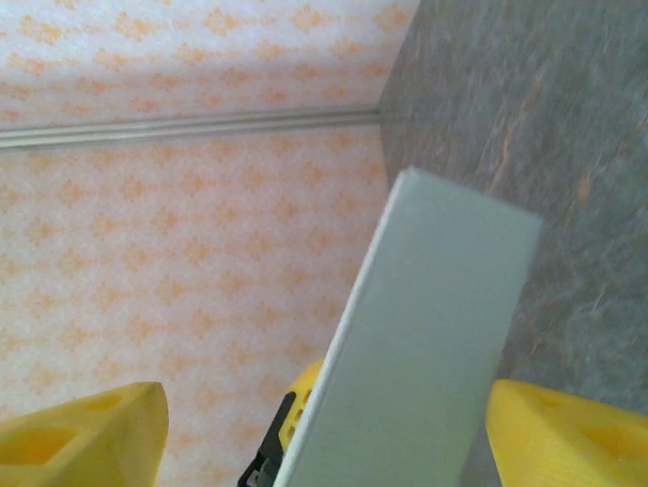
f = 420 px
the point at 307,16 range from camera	59.7 centimeters
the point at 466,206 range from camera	11.0 centimeters
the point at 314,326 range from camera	83.6 centimeters
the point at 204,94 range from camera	78.3 centimeters
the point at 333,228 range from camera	87.2 centimeters
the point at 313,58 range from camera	70.0 centimeters
